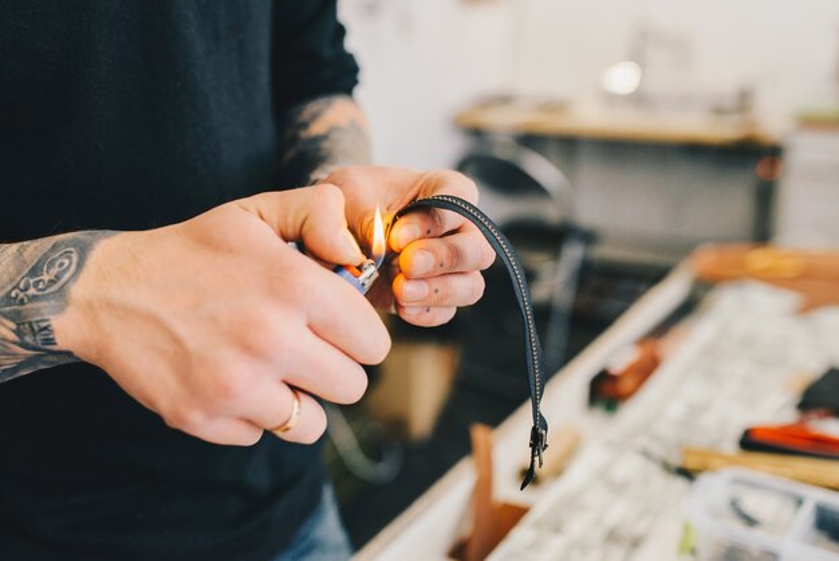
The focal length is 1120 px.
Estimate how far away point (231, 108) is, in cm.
51.0
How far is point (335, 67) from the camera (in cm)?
58.4
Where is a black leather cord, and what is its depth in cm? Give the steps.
Pixel: (523, 305)
Endpoints: (459, 197), (539, 466)
Span in pixels = √((539 - 459)² + (466 - 197)²) = 281 px
True span ≈ 10.5 cm
Depth = focal length · true span / span in pixels = 1120 · 10.5 / 281 = 41.9 cm
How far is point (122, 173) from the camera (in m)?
0.478
